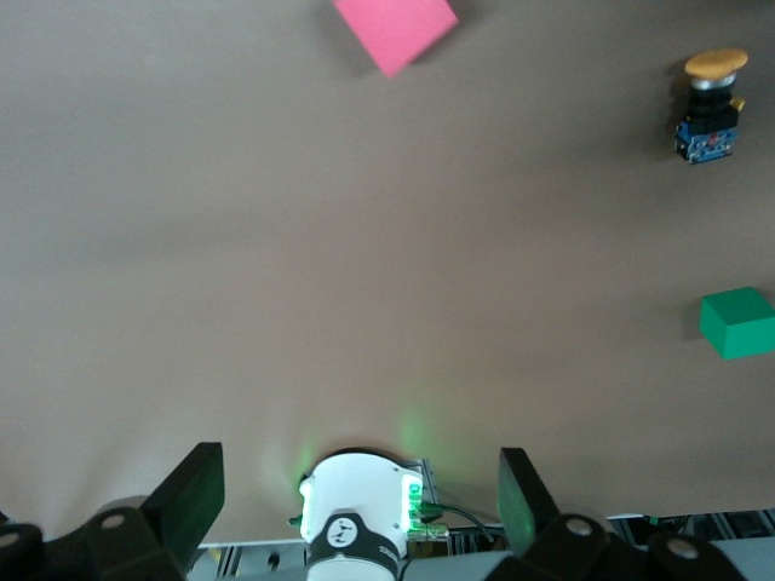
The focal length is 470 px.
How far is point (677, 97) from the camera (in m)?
0.38
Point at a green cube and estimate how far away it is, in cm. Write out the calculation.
Position in the image: (735, 317)
Edge pixels: (732, 291), (743, 356)
Apparent size = sqrt((743 - 732)^2 + (356 - 291)^2) = 66 px
Physical size: about 6.8 cm
Depth = focal length * physical size / apparent size = 470 * 6.8 / 66 = 48.4 cm
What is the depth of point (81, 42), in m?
0.37
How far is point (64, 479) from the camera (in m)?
0.74
